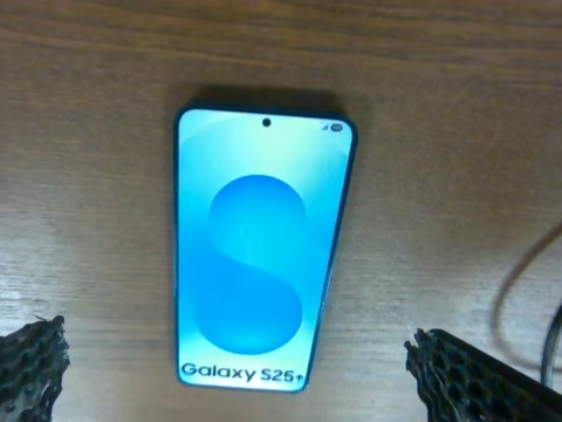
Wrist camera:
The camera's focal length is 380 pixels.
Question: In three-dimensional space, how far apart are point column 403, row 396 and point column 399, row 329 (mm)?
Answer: 54

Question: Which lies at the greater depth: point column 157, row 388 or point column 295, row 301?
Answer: point column 157, row 388

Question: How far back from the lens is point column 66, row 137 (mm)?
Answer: 161

